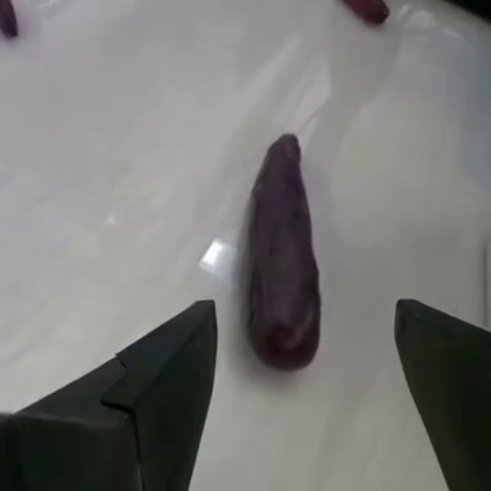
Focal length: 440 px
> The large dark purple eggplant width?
1.3 inches
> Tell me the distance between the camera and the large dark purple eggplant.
8.2 inches
